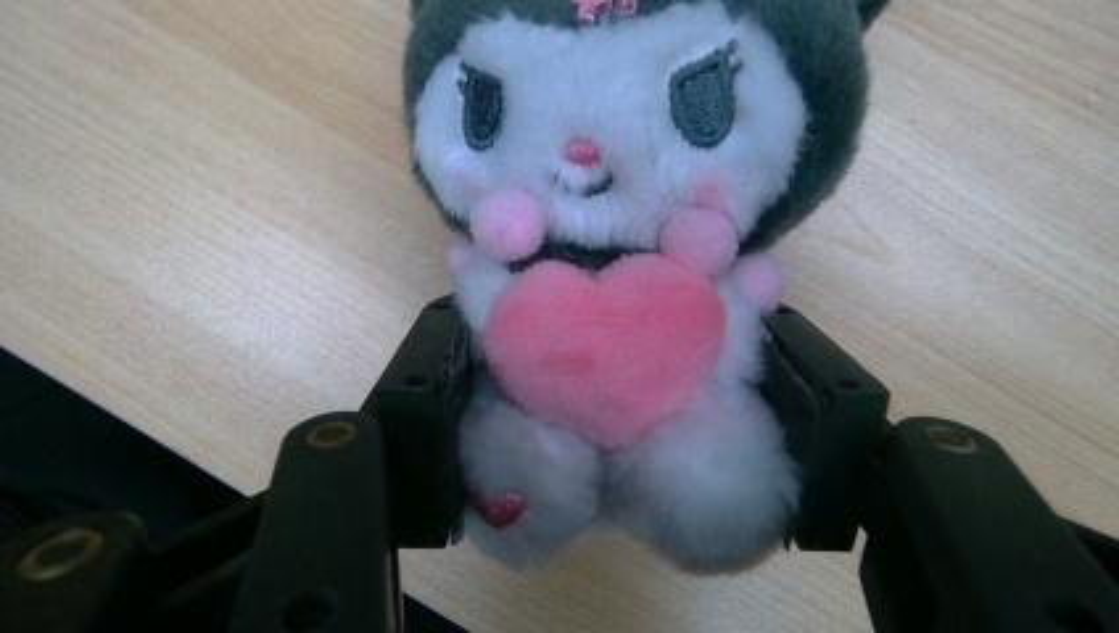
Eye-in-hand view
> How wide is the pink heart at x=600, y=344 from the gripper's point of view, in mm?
I'd estimate 27 millimeters.
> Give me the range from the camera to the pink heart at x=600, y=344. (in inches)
It's about 2.6 inches away.
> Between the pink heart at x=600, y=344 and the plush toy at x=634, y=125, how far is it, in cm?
Straight line: 2.5 centimeters.
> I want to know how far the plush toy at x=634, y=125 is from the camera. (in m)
About 0.066 meters.
